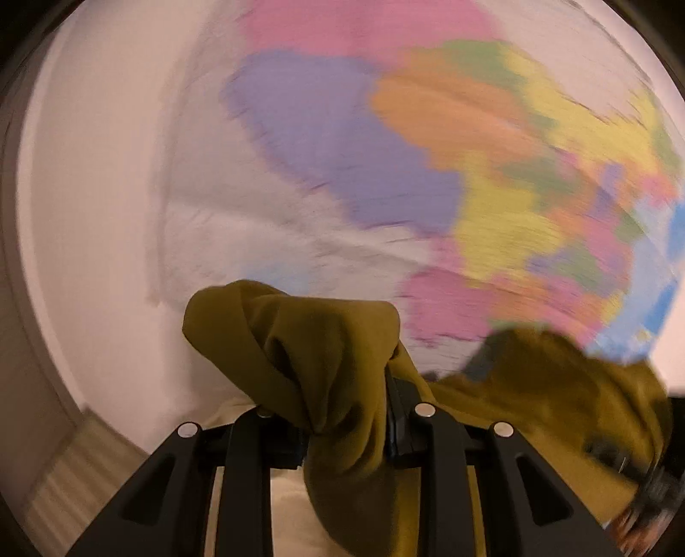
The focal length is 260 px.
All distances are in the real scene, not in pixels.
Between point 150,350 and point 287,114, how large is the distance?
1.296 ft

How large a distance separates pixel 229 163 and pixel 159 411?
0.49m

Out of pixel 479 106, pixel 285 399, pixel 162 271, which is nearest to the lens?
pixel 285 399

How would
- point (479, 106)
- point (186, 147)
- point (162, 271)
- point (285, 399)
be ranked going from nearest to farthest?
point (285, 399), point (479, 106), point (186, 147), point (162, 271)

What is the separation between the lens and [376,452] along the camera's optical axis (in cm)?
8.3

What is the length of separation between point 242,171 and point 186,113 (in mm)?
108

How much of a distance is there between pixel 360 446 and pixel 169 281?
1.016ft

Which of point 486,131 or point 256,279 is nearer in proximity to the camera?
point 486,131

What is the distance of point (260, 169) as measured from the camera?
0.22 m

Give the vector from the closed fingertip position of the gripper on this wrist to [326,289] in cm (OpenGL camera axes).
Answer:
(-1.9, 3.8, -13.3)

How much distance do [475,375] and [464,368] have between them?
0.069 feet

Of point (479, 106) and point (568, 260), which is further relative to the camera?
point (568, 260)

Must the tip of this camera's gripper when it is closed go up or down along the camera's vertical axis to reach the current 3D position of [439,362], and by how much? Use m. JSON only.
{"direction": "down", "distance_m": 0.047}

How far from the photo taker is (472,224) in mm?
222

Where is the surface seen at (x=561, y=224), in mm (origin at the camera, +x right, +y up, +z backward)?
(233, 74, -205)

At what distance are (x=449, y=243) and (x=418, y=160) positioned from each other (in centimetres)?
8.2

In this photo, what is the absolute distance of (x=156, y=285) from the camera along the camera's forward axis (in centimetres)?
28.5

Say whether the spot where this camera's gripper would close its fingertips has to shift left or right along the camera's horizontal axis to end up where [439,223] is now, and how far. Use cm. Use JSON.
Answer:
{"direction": "right", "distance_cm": 8.8}

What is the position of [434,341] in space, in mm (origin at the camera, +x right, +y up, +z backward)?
(100, -54, -277)

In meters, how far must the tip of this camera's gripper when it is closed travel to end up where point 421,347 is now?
0.18

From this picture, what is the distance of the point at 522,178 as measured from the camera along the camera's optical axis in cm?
19.5

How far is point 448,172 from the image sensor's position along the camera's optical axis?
0.20 m

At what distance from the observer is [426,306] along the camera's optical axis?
0.856 ft

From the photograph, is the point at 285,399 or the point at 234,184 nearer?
the point at 285,399

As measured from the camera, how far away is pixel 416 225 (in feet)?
0.75

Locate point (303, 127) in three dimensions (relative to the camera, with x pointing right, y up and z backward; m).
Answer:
(-0.037, 0.148, -0.201)

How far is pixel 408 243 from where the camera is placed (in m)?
0.24
